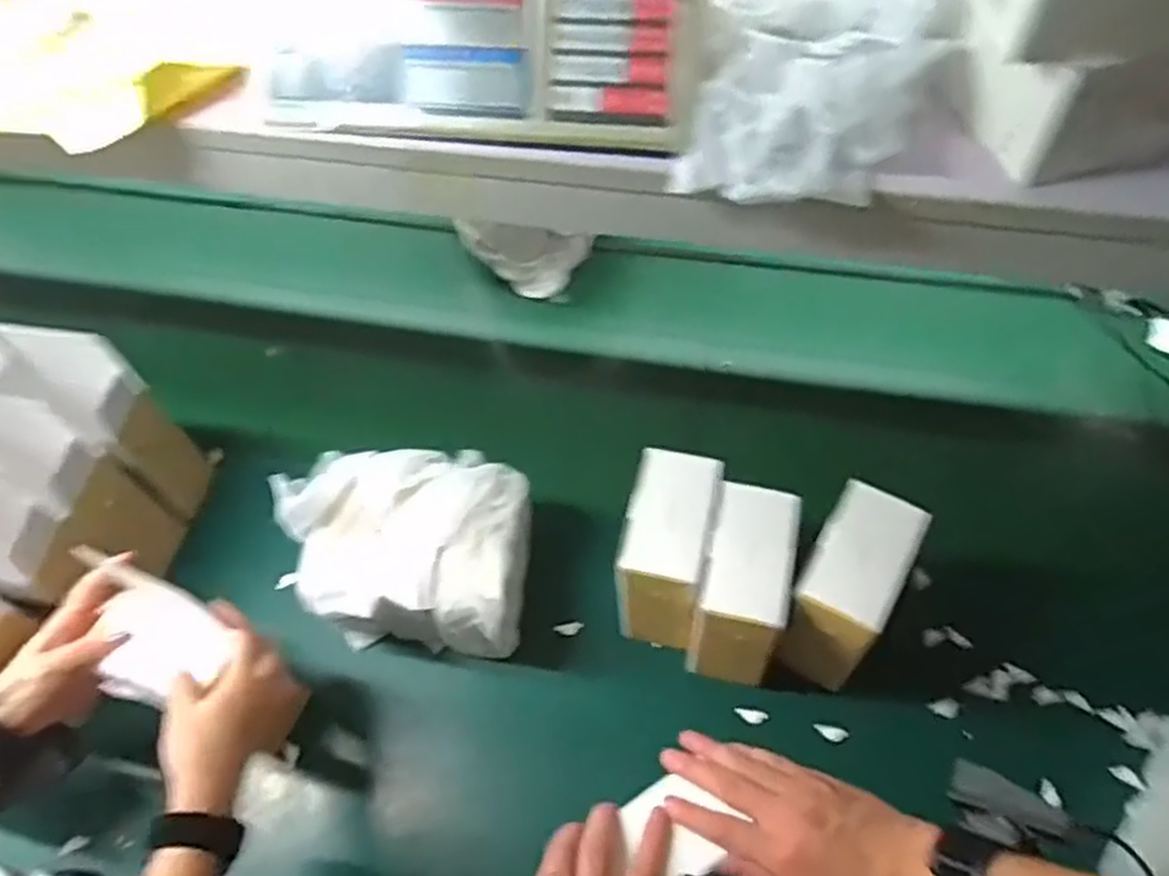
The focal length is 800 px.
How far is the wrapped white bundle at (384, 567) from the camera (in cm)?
77.5
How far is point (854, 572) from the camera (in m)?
0.673
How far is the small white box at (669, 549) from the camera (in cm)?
73.7
